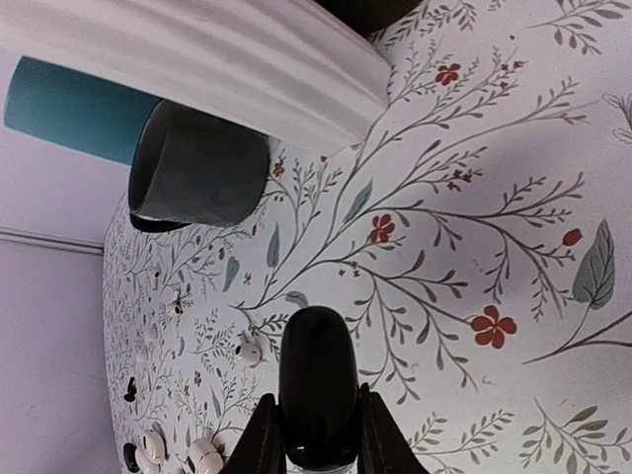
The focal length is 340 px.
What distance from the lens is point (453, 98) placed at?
15.0cm

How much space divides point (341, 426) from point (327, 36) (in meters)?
0.158

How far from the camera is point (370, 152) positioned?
185 millimetres

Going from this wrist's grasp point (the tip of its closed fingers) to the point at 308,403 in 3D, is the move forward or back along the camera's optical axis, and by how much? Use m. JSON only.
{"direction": "back", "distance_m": 0.017}

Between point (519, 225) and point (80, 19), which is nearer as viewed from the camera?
point (80, 19)

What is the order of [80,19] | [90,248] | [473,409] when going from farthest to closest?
[90,248], [473,409], [80,19]

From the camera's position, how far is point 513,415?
108 millimetres

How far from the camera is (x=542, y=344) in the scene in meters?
0.107

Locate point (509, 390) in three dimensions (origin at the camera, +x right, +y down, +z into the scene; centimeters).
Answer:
(7.9, 6.4, 11.3)

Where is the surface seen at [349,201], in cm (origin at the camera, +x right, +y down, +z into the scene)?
(1.8, -1.9, 19.2)

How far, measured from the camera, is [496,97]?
0.134m

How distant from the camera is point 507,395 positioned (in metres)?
0.113

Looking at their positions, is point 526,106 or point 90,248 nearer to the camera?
point 526,106

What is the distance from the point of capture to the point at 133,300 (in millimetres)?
498

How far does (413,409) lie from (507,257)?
0.083 m

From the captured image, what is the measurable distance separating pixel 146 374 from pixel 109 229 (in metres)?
0.503

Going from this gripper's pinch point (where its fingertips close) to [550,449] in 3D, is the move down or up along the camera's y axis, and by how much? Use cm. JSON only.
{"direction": "down", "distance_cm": 3.3}

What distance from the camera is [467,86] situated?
0.145 metres

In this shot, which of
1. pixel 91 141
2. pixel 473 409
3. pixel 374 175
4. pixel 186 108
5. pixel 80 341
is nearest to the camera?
pixel 473 409

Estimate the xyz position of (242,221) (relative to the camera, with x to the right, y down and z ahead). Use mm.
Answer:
(-61, -11, 271)

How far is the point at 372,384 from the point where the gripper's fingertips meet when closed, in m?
0.077

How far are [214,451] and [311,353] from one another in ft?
0.800

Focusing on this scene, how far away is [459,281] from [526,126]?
7.5 cm

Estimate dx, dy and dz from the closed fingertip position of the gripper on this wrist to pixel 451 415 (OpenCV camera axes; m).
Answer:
(0.059, 0.028, 0.035)

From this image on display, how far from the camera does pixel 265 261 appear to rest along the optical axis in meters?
0.241

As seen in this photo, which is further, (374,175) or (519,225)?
(374,175)

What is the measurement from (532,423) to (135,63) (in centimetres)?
21.4
